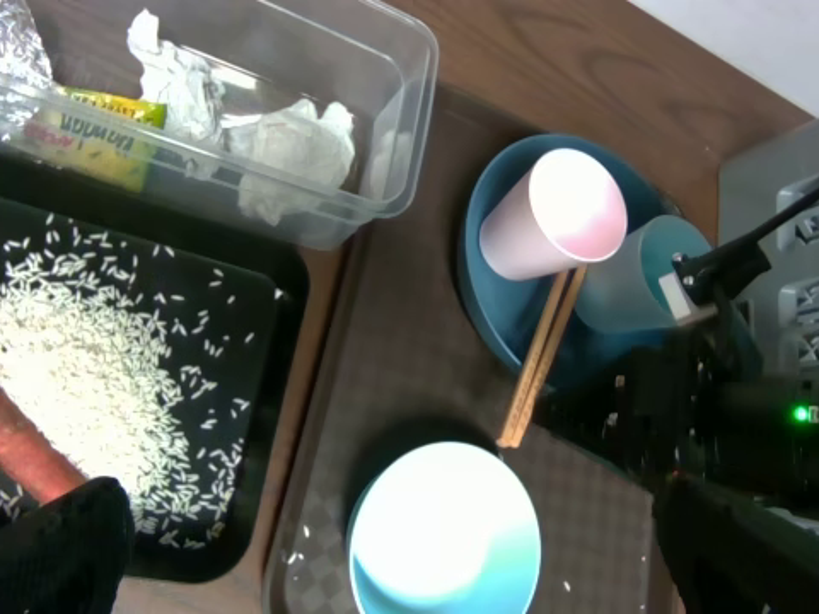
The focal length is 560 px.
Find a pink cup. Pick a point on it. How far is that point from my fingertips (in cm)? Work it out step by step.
Where the fingertips would meet: at (383, 504), depth ≈ 9.5 cm
Pink cup: at (553, 227), depth ≈ 35.3 cm
Ahead = object depth - fingertip depth = 35.3 - 9.5 = 25.8 cm
Right of the fingertips ≈ 10.5 cm
Down from the fingertips ≈ -8.5 cm
Distance = √(ahead² + right² + down²) = √(25.8² + 10.5² + (-8.5)²) = 29.1 cm
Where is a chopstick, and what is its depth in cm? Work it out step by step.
Pixel: (562, 301)
Edges: (506, 448), (564, 293)
Span in pixels = √((564 - 506)² + (448 - 293)²) = 165 px
True span ≈ 11.5 cm
Distance = focal length × true span / span in pixels = 560 × 11.5 / 165 = 39.0 cm
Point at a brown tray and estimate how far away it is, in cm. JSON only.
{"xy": [413, 381], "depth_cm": 37.8}
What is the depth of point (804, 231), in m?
0.46
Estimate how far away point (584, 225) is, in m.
0.36
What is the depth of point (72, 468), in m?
0.29
